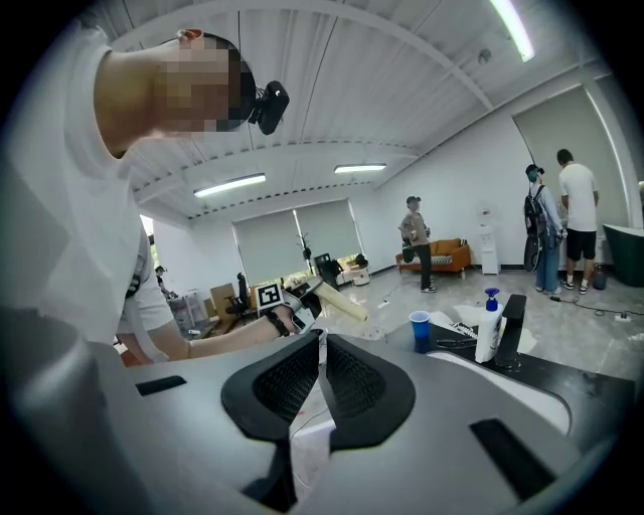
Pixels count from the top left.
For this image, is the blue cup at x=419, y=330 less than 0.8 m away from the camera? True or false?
True

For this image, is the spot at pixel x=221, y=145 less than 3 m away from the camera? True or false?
True

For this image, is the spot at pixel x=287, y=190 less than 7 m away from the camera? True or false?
True

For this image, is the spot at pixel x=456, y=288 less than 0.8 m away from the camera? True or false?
False

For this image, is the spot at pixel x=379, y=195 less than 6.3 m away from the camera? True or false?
True

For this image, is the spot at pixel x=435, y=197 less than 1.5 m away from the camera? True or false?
False

